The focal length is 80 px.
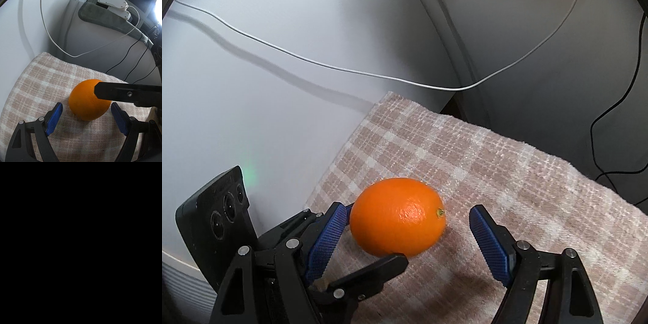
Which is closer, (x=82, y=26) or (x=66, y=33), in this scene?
(x=82, y=26)

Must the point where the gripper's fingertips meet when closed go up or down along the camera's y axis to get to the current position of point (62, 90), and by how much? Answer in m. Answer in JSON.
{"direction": "up", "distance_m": 0.019}

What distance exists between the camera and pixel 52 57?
0.651 feet

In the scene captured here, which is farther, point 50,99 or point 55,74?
point 55,74

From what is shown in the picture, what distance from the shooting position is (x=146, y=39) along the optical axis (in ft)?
0.69

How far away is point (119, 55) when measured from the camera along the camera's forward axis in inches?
12.25

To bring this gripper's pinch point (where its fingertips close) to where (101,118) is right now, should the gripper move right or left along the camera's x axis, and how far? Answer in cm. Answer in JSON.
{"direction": "right", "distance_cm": 3.1}

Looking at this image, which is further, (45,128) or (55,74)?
(55,74)

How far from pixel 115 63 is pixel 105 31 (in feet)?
0.54

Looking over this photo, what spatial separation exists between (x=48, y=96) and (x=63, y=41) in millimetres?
277

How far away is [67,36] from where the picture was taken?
29.6 cm

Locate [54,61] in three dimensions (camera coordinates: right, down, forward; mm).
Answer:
(-70, -53, 191)

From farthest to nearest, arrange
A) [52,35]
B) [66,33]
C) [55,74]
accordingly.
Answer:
1. [66,33]
2. [52,35]
3. [55,74]

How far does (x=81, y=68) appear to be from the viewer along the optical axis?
20.7 cm

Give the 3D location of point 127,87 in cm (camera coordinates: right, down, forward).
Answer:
(4.1, 0.6, 5.9)

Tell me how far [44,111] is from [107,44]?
0.32 m

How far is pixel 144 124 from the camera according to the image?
5.0cm

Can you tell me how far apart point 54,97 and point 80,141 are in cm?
9.1

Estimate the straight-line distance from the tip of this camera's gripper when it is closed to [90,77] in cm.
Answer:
8.3

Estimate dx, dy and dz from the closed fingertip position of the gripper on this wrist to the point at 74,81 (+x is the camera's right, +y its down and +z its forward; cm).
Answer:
(-2.4, -3.6, 4.2)

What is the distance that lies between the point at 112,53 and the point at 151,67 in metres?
0.27

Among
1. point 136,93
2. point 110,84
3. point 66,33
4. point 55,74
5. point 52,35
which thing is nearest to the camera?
point 136,93

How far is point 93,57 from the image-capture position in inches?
13.61

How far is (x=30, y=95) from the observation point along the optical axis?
0.12 meters

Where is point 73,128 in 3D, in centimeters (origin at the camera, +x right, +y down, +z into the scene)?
(-1.4, 7.8, 10.8)

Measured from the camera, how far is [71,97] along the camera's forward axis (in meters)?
0.11

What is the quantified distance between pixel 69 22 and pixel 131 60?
338 millimetres
